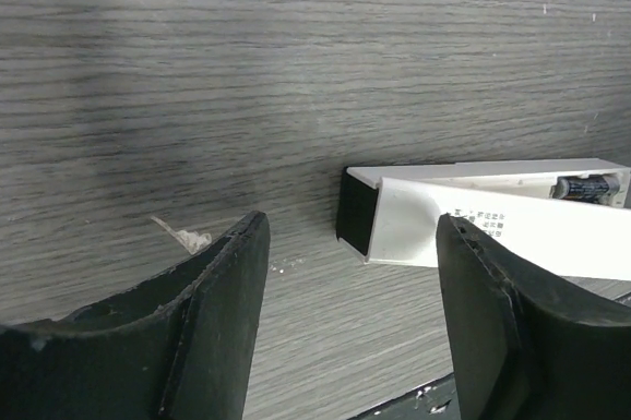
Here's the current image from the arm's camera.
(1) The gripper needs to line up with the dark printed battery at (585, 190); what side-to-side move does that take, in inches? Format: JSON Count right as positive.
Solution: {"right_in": 4}
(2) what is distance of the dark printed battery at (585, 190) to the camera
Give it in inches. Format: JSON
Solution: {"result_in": 8}
